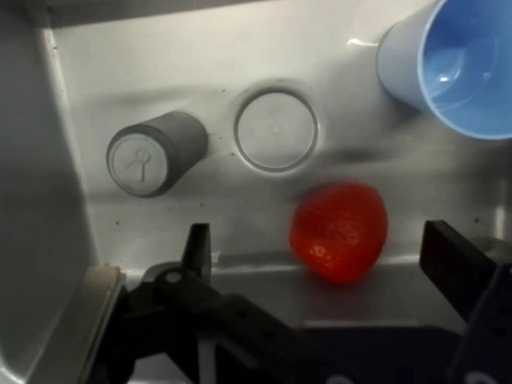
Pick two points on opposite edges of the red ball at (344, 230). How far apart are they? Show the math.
True size ≈ 4.2 cm
Opposite edges: (303, 201), (380, 255)
Apparent size = sqrt((380 - 303)^2 + (255 - 201)^2) = 94 px
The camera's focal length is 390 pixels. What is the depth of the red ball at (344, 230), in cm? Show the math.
Depth = focal length * true size / apparent size = 390 * 4.2 / 94 = 17.4 cm
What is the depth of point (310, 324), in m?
0.162
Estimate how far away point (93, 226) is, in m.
0.217
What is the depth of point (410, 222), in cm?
19.9
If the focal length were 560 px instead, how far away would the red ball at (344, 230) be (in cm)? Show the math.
Depth = focal length * true size / apparent size = 560 * 4.2 / 94 = 25.0 cm
